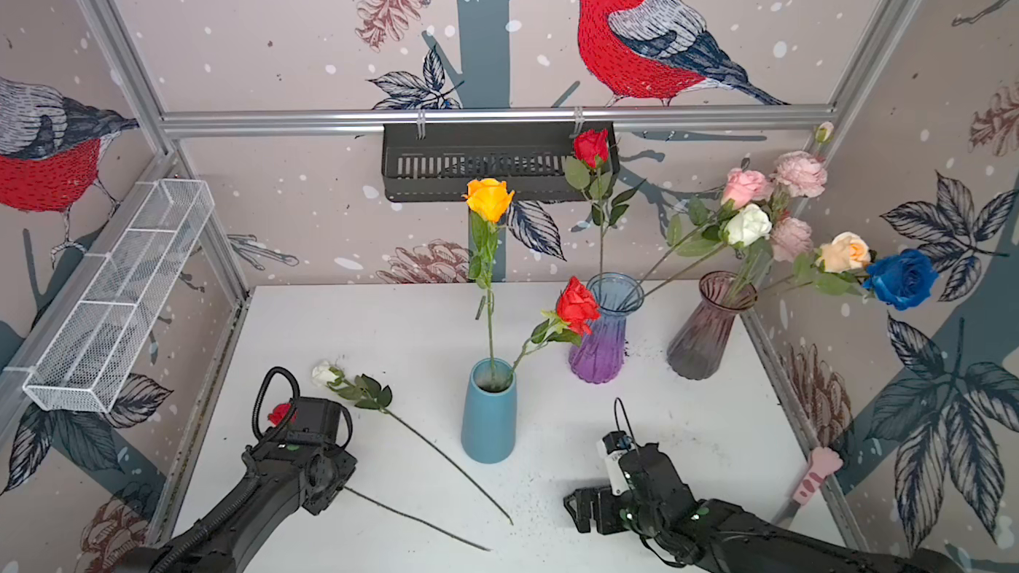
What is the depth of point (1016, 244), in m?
0.636
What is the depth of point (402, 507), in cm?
90.1
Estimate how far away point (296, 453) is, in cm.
64.5
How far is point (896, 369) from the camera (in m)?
0.822
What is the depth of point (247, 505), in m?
0.535
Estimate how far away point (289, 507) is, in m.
0.604
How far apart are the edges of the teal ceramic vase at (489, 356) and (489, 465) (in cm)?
23.1
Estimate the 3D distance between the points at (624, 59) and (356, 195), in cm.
56.8
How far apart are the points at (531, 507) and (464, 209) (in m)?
0.507
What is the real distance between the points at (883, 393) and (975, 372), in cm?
17.2
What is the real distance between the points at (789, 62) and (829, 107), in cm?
12.0
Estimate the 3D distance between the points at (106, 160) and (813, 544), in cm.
110.3
